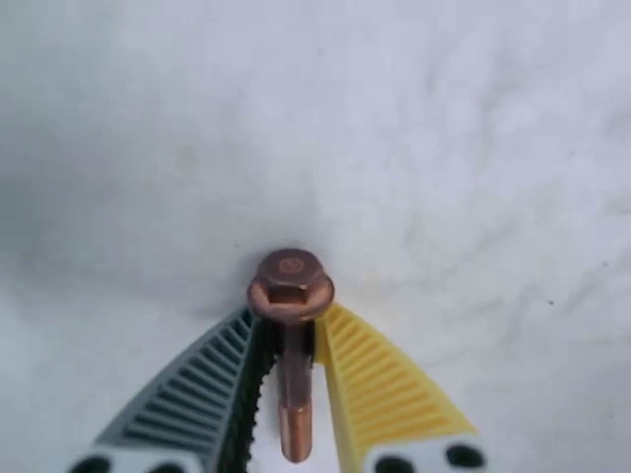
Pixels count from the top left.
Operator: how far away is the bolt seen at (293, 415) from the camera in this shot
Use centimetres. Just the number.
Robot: 12.4
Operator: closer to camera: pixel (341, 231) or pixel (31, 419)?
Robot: pixel (341, 231)
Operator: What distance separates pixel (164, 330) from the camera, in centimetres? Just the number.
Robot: 12.4
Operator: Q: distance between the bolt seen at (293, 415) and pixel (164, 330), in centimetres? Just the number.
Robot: 4.3
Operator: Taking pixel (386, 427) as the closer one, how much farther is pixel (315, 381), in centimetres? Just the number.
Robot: 4.7
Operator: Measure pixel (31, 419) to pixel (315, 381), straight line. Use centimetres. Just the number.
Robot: 8.9
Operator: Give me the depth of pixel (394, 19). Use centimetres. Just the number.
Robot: 9.2
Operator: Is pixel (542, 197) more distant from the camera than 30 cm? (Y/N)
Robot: N
